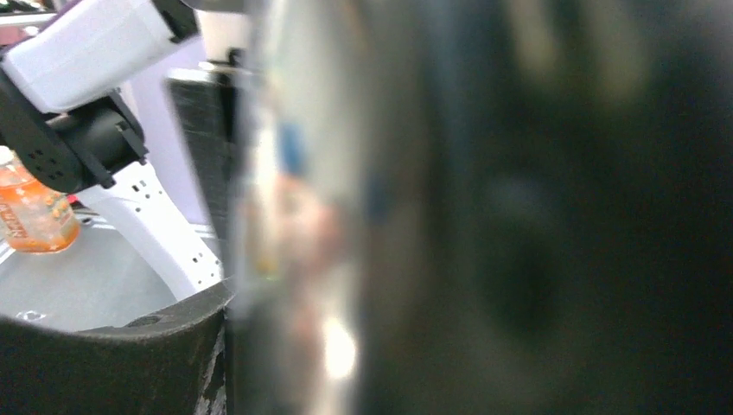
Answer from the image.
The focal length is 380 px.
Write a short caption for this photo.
A blurry, shiny dark object fills the view in front of a white and black robot arm.

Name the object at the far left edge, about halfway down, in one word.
Jar

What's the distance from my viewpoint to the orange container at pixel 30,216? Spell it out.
twenty-five inches

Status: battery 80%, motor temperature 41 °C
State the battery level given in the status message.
80%

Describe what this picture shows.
A dark, reflective, out-of-focus surface blocks most of the view, with white and black robot arm parts and a clear and orange container on a grey surface at the left.

